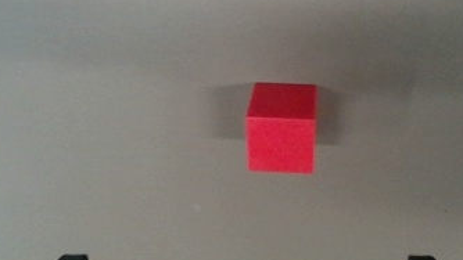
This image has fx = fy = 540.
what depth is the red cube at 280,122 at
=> I'd estimate 10.2 in.
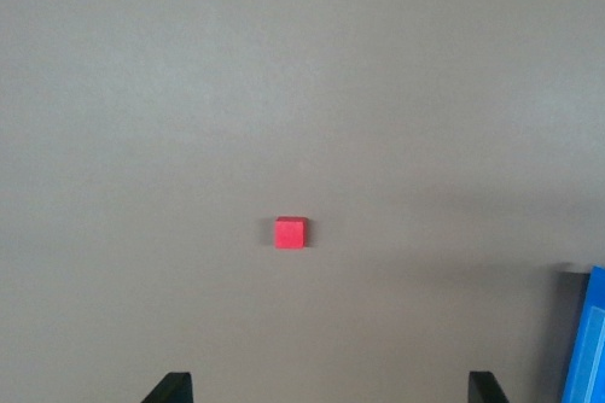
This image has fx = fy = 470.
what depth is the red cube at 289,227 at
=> I'd estimate 23.1 in.
